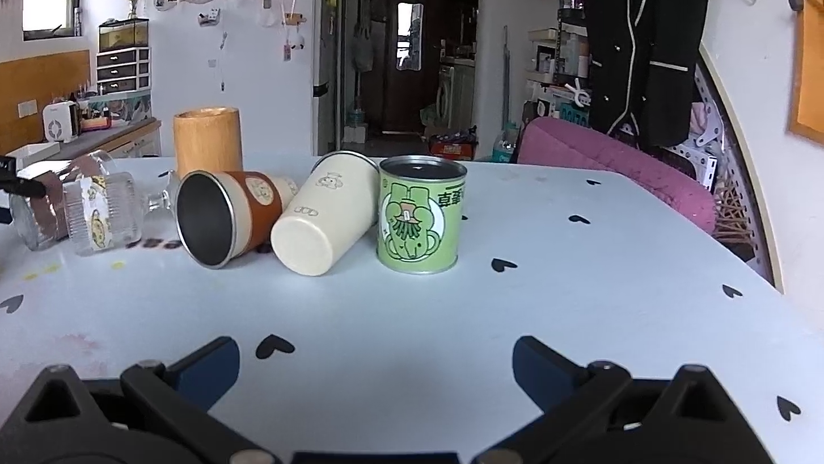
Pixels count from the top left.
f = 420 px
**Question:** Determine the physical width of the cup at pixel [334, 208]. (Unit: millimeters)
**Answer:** 63 mm

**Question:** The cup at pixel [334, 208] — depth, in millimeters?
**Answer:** 324 mm

